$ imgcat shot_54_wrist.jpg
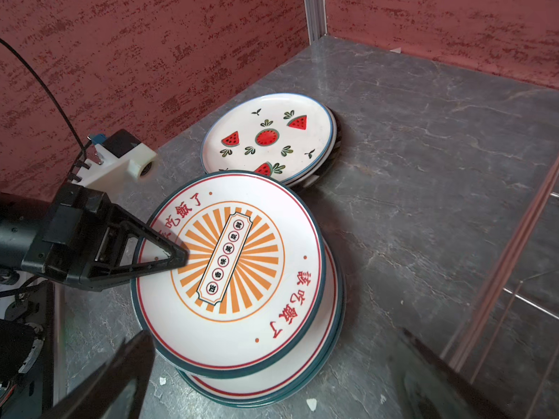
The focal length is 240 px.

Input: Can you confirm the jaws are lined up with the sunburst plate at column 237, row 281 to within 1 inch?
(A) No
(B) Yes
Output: (A)
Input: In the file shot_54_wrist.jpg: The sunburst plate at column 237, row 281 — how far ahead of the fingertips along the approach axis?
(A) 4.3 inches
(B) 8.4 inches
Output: (A)
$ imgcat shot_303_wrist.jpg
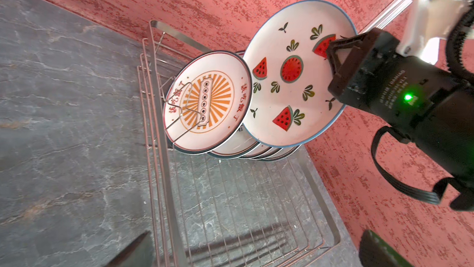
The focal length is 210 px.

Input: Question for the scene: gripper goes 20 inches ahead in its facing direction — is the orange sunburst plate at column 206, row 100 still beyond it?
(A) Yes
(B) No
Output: (B)
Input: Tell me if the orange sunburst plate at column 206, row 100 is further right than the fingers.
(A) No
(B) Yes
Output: (A)
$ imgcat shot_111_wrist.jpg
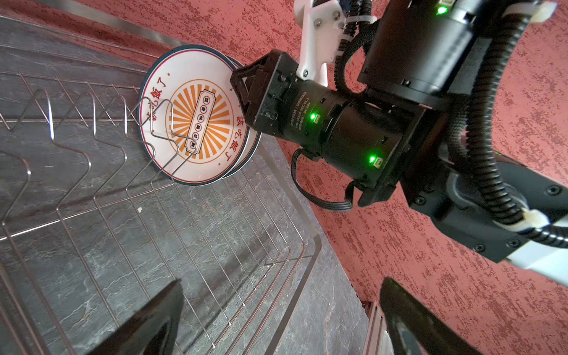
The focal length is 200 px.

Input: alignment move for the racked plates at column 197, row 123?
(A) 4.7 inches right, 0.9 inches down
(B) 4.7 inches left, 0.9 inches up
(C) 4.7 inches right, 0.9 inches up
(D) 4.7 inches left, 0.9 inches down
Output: (B)
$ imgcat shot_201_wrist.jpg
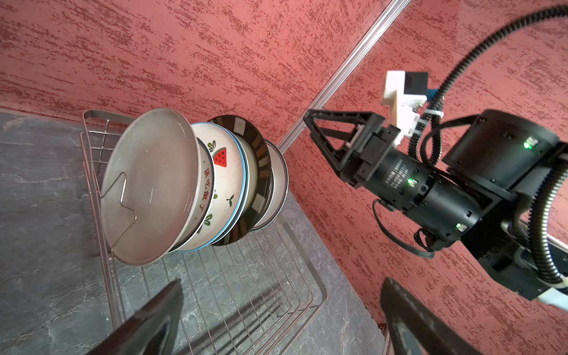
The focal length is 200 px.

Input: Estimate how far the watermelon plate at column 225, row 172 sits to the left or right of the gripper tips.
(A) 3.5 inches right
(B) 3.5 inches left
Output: (B)
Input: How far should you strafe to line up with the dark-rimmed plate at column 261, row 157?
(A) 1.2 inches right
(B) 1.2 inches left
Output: (B)
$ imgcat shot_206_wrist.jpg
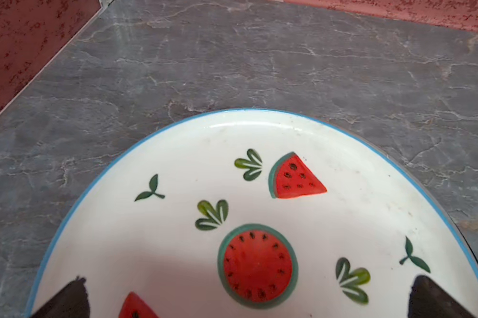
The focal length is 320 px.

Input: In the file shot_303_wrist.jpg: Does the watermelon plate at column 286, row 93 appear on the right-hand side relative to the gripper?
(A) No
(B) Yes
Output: (B)
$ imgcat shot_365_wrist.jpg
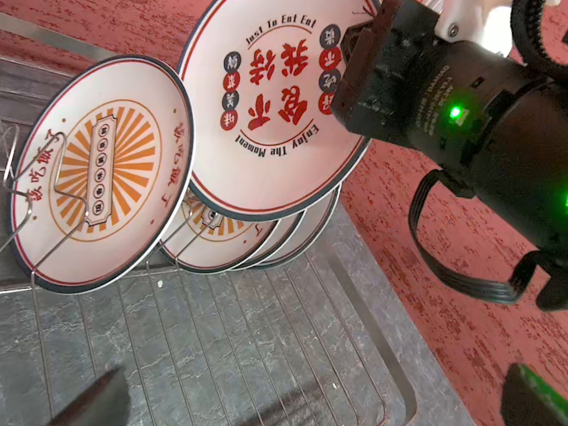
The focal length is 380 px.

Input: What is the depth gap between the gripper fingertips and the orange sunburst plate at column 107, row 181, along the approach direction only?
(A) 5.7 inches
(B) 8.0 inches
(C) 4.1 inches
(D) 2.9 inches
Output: (B)
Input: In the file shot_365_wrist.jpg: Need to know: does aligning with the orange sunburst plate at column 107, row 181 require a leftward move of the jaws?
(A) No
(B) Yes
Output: (B)
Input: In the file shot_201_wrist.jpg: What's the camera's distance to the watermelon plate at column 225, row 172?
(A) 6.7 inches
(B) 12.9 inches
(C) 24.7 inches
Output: (B)
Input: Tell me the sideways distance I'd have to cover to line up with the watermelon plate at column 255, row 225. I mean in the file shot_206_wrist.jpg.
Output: 0.2 inches right
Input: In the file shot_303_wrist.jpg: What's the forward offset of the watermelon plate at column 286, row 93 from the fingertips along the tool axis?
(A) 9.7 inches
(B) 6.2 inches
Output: (A)
